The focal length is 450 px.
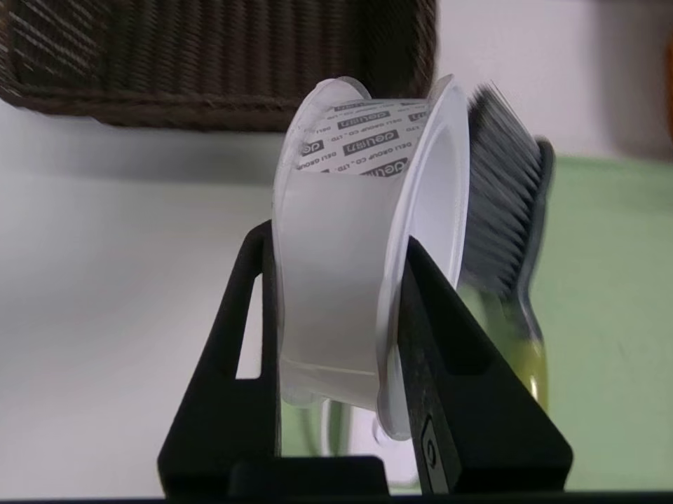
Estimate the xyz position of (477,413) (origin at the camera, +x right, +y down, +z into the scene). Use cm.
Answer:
(2.8, 3.3, 9.4)

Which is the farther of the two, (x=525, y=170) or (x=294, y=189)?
(x=525, y=170)

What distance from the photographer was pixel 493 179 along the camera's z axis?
0.331m

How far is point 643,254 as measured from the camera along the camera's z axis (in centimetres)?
38.8

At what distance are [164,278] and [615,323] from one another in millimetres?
360

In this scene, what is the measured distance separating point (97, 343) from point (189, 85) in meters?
0.229

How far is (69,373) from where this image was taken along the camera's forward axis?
0.331m

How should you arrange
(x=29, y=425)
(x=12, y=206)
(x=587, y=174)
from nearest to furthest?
(x=29, y=425)
(x=12, y=206)
(x=587, y=174)

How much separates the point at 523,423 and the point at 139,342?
1.036 ft

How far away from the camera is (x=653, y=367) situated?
36.6 centimetres

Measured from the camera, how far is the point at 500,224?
331 mm

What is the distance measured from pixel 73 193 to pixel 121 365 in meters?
0.151

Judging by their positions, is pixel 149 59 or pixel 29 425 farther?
pixel 149 59

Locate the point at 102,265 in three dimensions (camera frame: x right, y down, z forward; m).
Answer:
(-0.191, 0.011, 0.352)

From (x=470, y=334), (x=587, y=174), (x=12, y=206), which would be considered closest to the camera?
(x=470, y=334)

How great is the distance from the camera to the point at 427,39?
0.300 meters

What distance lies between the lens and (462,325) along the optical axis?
116 millimetres

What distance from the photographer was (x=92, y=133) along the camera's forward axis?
37.7 cm

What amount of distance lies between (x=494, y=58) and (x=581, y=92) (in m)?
0.082

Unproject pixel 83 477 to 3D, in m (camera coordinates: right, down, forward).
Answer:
(-0.187, 0.168, 0.316)

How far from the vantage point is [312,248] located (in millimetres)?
135

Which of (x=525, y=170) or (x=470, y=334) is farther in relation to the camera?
(x=525, y=170)

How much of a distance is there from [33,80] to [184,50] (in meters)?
0.132
